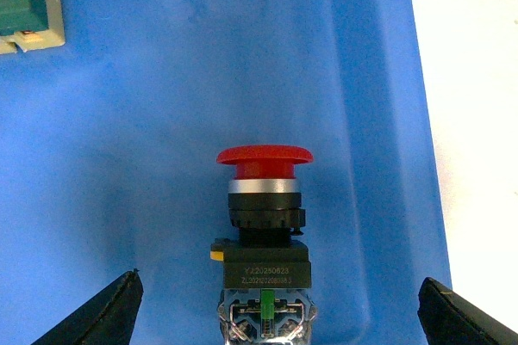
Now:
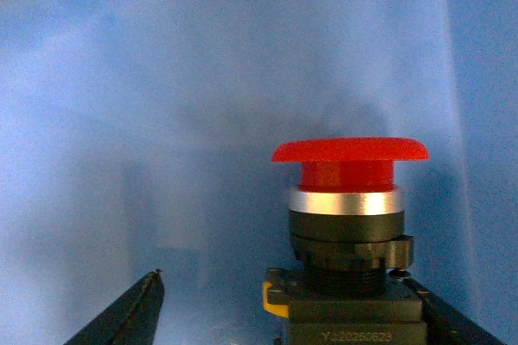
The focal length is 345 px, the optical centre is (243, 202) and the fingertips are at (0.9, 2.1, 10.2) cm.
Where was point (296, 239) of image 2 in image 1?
[232, 211]
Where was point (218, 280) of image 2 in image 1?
[181, 247]
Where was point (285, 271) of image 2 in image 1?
[228, 239]
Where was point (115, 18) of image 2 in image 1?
[114, 64]
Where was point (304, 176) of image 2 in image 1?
[238, 171]
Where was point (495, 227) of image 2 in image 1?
[370, 218]
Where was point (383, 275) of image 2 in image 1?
[287, 234]
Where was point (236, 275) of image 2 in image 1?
[194, 245]
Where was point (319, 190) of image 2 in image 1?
[246, 178]
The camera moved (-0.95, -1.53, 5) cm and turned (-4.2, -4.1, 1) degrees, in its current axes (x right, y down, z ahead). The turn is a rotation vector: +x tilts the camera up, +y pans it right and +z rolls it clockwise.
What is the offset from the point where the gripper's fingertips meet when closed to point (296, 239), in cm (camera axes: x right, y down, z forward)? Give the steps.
In image 1: (232, 211)
Lens distortion: small
Without the rotation = (232, 211) rotated by (4.2, 4.1, -1) degrees = (257, 186)
Shift in y = 186 - 239 = -53 px
Pixels from centre = 186 - 202 = -16 px
Depth = (focal length × move down - pixels from centre × move ahead) / shift = (345 × (-1.53) - (-16) × 5) / (-53) = (-527.85 - (-80)) / (-53) = -447.85 / (-53) = 8.5 cm
Right of the camera = (x - centre x) × depth / focal length = (296 - 243) × 8.5 / 345 = 1.3 cm
Down from the camera = (y - centre y) × depth / focal length = (239 - 202) × 8.5 / 345 = 0.9 cm
From the fingertips = (right, down, depth) - fingertips = (1.3, 0.9, 8.5) - (0.9, 2.1, 10.2) = (0.4, -1.2, -1.7) cm
Between the fingers? no
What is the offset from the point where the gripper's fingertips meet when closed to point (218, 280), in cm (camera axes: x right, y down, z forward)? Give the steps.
In image 1: (181, 247)
Lens distortion: small
Without the rotation = (181, 247) rotated by (4.2, 4.1, -1) degrees = (207, 222)
Shift in y = 222 - 280 = -58 px
Pixels from centre = 222 - 202 = 20 px
Depth = (focal length × move down - pixels from centre × move ahead) / shift = (345 × (-1.53) - 20 × 5) / (-58) = (-527.85 - 100) / (-58) = -627.85 / (-58) = 10.8 cm
Right of the camera = (x - centre x) × depth / focal length = (218 - 243) × 10.8 / 345 = -0.8 cm
Down from the camera = (y - centre y) × depth / focal length = (280 - 202) × 10.8 / 345 = 2.4 cm
From the fingertips = (right, down, depth) - fingertips = (-0.8, 2.4, 10.8) - (0.9, 2.1, 10.2) = (-1.7, 0.3, 0.6) cm
Between the fingers? yes
